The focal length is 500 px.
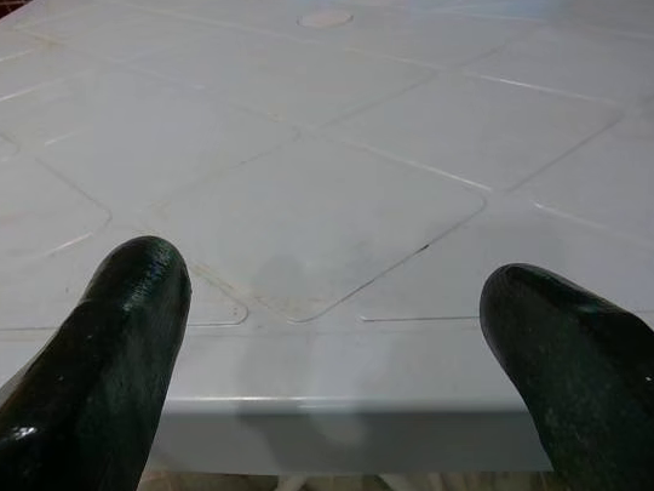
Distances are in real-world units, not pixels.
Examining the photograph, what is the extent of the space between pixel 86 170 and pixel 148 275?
0.20 meters

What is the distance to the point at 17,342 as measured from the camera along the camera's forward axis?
0.16 m

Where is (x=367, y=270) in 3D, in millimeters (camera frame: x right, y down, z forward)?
(14, 9, 176)

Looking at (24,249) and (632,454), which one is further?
(24,249)

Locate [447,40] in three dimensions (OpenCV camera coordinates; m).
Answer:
(0.084, -0.143, 0.350)

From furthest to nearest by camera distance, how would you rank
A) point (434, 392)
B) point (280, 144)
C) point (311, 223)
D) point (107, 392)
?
point (280, 144) → point (311, 223) → point (434, 392) → point (107, 392)

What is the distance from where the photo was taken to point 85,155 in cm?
26.4

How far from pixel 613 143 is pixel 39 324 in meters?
0.25

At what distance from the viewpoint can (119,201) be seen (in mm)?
224

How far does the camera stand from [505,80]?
291mm

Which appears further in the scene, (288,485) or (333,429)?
(288,485)

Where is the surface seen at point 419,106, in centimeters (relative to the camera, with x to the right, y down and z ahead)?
(5.0, -7.6, 27.3)

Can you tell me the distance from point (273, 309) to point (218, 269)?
31mm

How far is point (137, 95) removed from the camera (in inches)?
12.78

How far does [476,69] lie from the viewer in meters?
0.31

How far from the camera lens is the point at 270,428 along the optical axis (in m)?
0.14

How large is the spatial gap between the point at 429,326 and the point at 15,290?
0.505 feet

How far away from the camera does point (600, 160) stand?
21.8 cm

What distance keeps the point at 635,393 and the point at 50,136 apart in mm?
315

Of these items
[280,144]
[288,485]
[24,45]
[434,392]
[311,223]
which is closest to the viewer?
[434,392]

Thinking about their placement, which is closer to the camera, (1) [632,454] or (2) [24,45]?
(1) [632,454]

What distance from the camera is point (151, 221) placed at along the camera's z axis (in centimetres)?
21.0

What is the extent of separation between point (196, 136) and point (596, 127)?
0.20 metres
